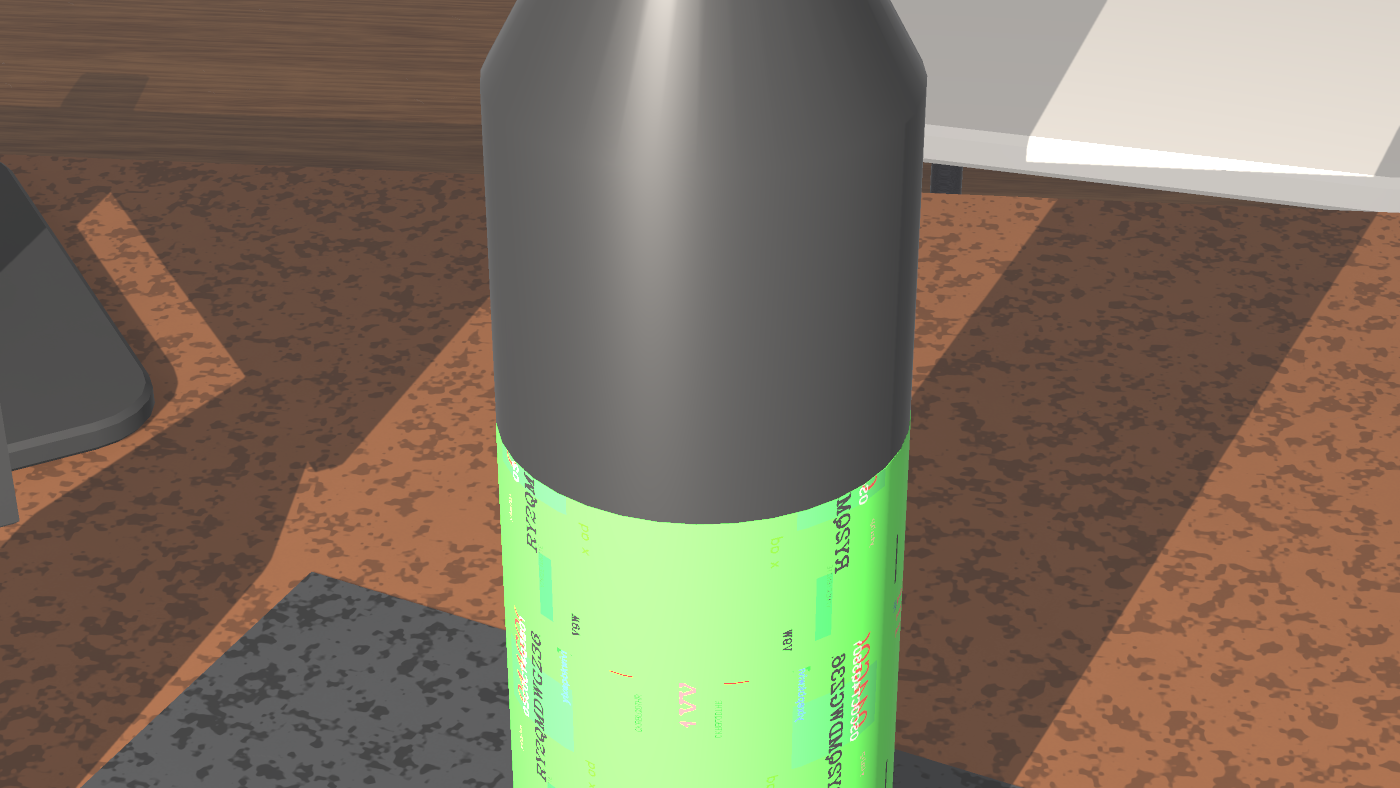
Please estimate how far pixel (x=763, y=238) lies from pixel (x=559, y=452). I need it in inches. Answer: I'd say 2.6 inches.
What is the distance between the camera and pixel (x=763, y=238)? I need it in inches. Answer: Approximately 18.9 inches.
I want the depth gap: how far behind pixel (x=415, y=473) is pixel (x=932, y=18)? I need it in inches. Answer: Looks like 46.7 inches.
